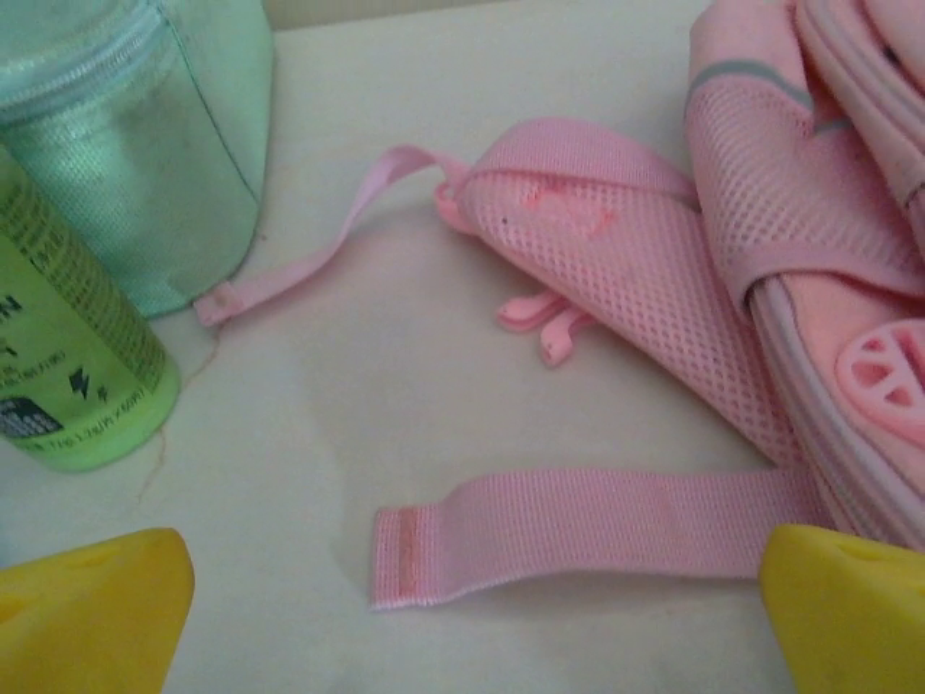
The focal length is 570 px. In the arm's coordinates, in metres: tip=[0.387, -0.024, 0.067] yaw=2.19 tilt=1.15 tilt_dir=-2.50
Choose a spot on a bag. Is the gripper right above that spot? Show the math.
Bag: at (810, 289)
Where the gripper would land: (488, 640)
Error right in the picture: about 0.082 m
Error up in the picture: about 0.065 m
Picture right, in the arm's axes = (cos(yaw), sin(yaw)) = (cos(2.19), sin(2.19)) = (-0.580, 0.814)
Picture up, in the arm's axes = (-sin(yaw), cos(yaw)) = (-0.814, -0.580)
Move = error right * picture right + error up * picture up = 0.082 * (-0.580, 0.814) + 0.065 * (-0.814, -0.580) = (-0.100, 0.029) m
Target = tip + move = (0.387, -0.024) + (-0.100, 0.029) = (0.287, 0.005) m
Length of the move = sqrt((-0.100)^2 + 0.029^2) = 0.104 m
Lined up (within 0.02 m)? 0.104 >= 0.02, so no
